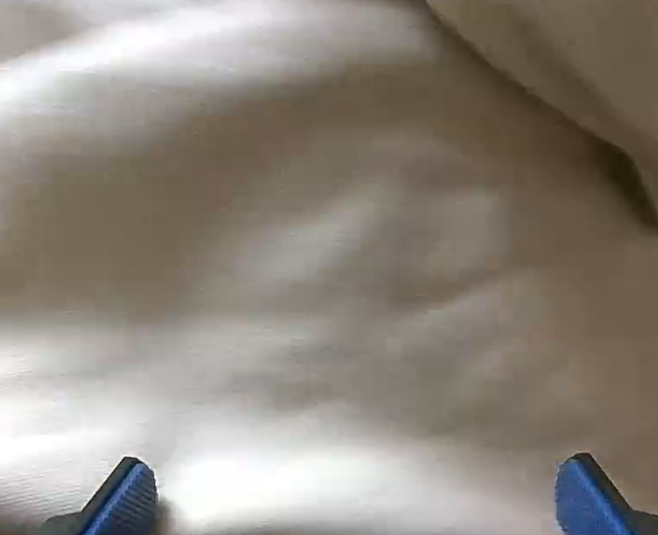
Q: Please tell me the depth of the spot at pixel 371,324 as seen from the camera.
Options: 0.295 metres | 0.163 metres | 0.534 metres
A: 0.163 metres
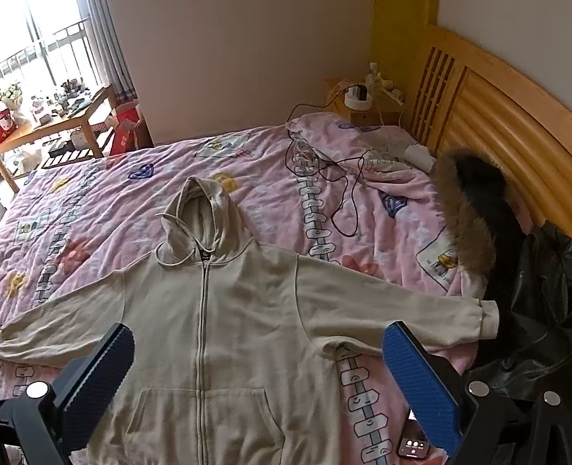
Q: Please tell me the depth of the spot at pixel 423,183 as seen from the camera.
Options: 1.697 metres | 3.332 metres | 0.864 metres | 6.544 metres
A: 0.864 metres
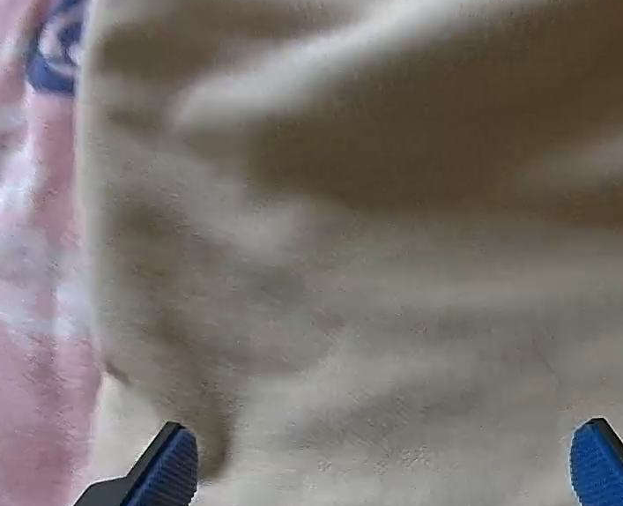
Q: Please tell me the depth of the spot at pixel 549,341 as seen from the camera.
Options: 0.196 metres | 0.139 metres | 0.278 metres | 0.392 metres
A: 0.139 metres
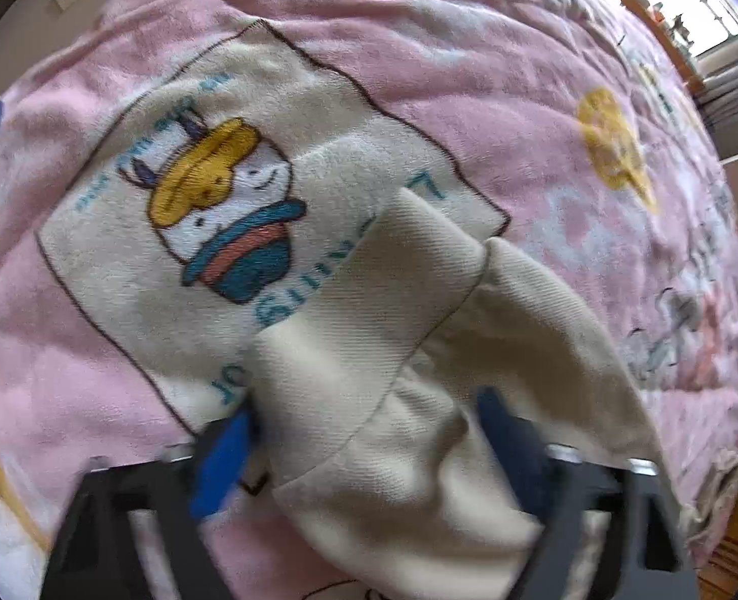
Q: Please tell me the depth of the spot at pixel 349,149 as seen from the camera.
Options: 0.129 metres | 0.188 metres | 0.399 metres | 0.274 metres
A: 0.129 metres
